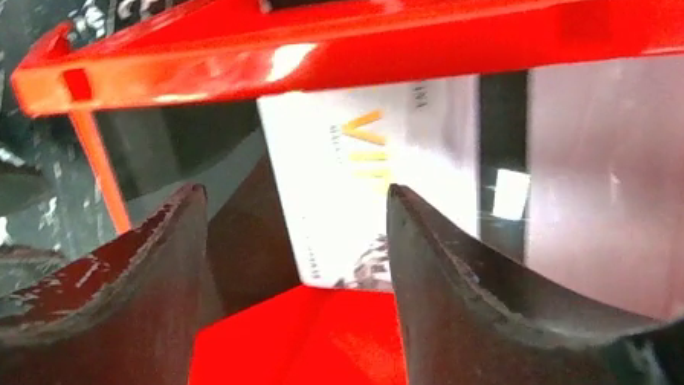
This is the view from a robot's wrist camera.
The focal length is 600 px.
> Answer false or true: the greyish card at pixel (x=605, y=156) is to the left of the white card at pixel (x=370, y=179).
false
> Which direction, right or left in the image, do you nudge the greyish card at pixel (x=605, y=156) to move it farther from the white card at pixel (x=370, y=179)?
right
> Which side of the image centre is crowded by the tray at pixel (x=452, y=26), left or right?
right
